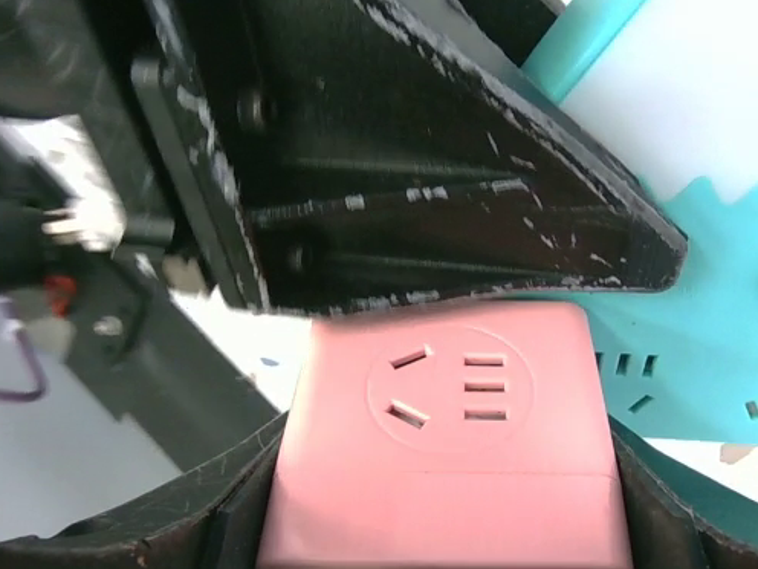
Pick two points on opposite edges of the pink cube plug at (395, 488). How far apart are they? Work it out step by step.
Actual size ≈ 5.8 cm
Edge pixels: (272, 487), (620, 491)
Size in pixels = √((620 - 272)² + (491 - 487)²) = 348 px
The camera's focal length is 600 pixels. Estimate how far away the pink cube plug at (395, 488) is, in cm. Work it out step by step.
Distance = focal length · actual size / size in pixels = 600 · 5.8 / 348 = 10.0 cm
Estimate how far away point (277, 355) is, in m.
0.367
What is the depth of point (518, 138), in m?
0.096
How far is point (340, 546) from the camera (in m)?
0.092
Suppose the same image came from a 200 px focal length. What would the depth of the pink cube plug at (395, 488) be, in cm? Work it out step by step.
Distance = focal length · actual size / size in pixels = 200 · 5.8 / 348 = 3.3 cm
